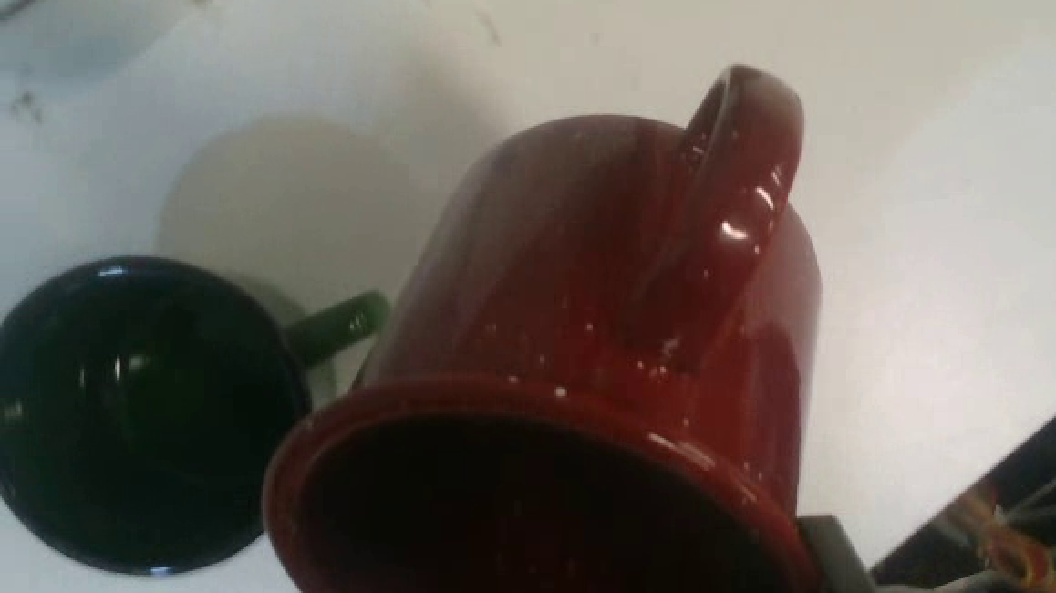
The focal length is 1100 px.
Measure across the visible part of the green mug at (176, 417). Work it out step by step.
Real size ≈ 8.6 cm
Opposite edges: (152, 573), (200, 268)
Apparent size = √((200 − 152)² + (573 − 268)²) = 309 px
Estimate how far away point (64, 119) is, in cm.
36.6
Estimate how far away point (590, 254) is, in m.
0.165
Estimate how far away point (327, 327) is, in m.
0.322
